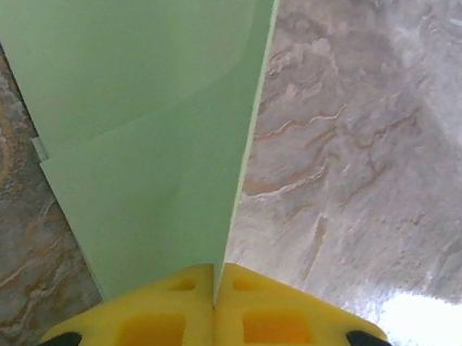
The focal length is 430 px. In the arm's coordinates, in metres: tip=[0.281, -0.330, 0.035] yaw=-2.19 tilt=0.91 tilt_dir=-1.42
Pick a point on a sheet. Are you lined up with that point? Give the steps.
Sheet: at (135, 30)
Spot straight below the gripper: (167, 277)
Error right in the image: about -0.010 m
Error up in the image: about 0.060 m
Image right, in the arm's axes = (cos(yaw), sin(yaw)) = (cos(-2.19), sin(-2.19)) = (-0.580, -0.814)
Image up, in the arm's axes = (-sin(yaw), cos(yaw)) = (0.814, -0.580)
Move = error right * image right + error up * image up = -0.010 * (-0.580, -0.814) + 0.060 * (0.814, -0.580) = (0.055, -0.027) m
Goal = tip + move = (0.281, -0.330) + (0.055, -0.027) = (0.336, -0.357) m
Length of the move = sqrt(0.055^2 + (-0.027)^2) = 0.061 m
Lined up (within 0.02 m)? 0.061 >= 0.02, so no
